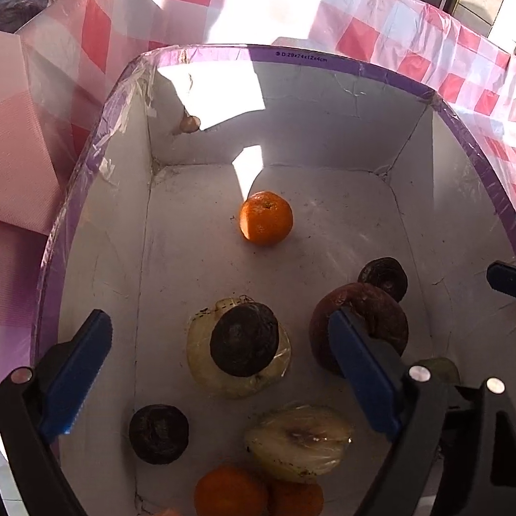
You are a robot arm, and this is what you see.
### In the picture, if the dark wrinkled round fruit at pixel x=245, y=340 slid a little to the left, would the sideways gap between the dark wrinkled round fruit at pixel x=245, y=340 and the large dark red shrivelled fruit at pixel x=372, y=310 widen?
yes

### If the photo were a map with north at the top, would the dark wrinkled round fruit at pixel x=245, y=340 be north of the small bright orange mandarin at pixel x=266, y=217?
no

